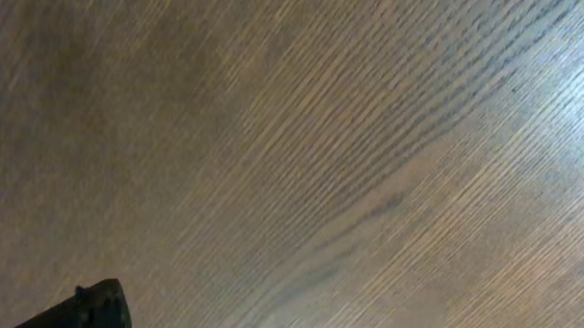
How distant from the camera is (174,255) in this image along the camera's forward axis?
0.24 meters

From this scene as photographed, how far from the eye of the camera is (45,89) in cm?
20.8

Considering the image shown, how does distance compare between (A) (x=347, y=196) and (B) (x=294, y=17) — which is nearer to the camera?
(B) (x=294, y=17)

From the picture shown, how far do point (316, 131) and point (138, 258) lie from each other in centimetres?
11.2

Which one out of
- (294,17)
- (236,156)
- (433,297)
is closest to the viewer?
(294,17)

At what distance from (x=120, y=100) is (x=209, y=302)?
4.40 inches

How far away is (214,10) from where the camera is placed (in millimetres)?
189

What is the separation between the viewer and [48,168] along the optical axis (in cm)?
22.3

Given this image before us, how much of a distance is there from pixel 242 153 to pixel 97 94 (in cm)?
6.7

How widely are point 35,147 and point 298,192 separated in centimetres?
12.0

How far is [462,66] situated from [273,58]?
3.23 inches

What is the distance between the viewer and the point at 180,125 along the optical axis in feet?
0.69

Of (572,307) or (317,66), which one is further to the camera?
(572,307)

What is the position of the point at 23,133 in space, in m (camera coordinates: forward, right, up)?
(0.218, -0.119, 0.014)

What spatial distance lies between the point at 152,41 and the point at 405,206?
136mm

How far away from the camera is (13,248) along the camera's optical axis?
24.2 cm

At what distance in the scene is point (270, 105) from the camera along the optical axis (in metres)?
0.20

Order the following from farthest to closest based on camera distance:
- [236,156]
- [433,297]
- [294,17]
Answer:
[433,297] → [236,156] → [294,17]

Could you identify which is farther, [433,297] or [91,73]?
[433,297]

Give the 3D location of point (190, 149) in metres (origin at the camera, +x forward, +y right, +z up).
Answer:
(0.214, -0.045, 0.007)

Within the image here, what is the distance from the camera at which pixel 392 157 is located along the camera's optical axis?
0.21m

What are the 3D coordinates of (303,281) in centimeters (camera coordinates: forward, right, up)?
(23.8, 0.7, -6.0)

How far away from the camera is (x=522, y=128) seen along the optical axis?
7.78 inches
